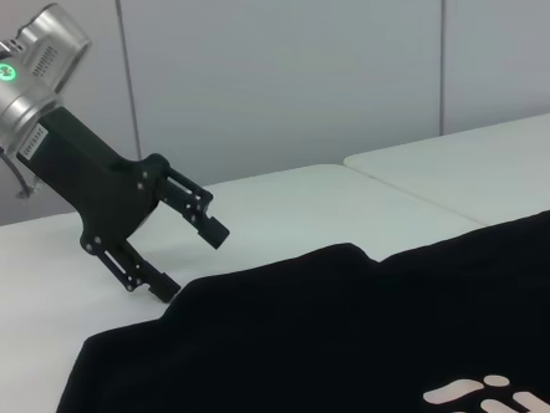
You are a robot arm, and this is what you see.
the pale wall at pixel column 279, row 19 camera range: 35.1 inches
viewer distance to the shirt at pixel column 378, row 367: 17.5 inches
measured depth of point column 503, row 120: 40.3 inches
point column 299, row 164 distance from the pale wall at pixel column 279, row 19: 7.2 inches
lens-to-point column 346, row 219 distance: 27.5 inches
